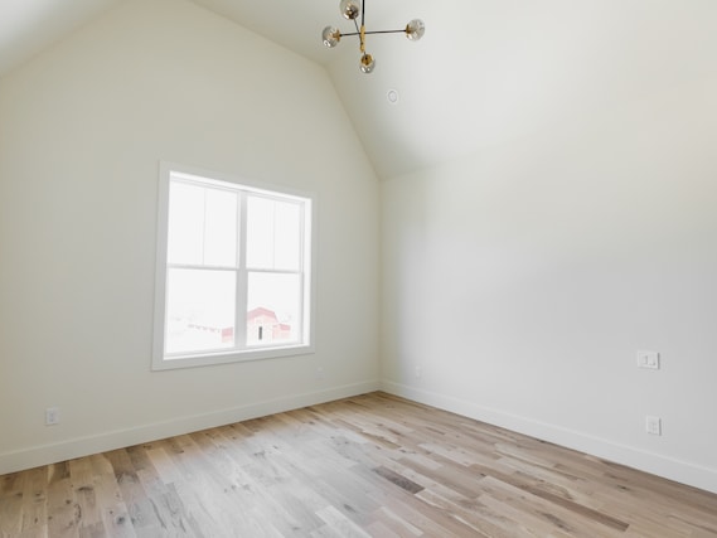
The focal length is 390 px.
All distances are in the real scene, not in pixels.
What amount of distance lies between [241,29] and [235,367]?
3324 millimetres

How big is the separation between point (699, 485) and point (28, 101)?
5261mm

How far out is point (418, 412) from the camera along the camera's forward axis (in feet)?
13.3

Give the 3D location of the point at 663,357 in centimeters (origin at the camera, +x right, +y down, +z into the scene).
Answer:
(214, 62, 274)

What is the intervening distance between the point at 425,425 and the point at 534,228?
2.07 meters

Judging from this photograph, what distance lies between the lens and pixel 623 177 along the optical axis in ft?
9.74

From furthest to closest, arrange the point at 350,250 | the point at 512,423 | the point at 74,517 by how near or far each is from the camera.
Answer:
the point at 350,250, the point at 512,423, the point at 74,517

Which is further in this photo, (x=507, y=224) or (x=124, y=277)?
(x=507, y=224)

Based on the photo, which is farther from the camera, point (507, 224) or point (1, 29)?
point (507, 224)

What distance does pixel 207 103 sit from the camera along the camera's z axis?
11.8 ft

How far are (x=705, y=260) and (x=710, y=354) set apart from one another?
0.62 metres

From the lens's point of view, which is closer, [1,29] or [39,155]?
[1,29]

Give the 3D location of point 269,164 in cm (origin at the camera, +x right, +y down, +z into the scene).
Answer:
(-93, -108, 401)

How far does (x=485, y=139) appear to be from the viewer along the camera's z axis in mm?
3821

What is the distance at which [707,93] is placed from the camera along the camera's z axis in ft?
8.56

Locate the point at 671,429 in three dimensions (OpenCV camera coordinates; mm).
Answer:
(2149, 1101, 2684)

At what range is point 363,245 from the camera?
4872 millimetres

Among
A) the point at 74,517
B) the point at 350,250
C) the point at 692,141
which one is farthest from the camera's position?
the point at 350,250

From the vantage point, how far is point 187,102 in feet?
11.4

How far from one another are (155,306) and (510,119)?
3.52 meters

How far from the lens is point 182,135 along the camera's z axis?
3426 mm

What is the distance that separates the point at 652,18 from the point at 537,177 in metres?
1.29

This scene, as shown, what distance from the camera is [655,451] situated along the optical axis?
2745 mm
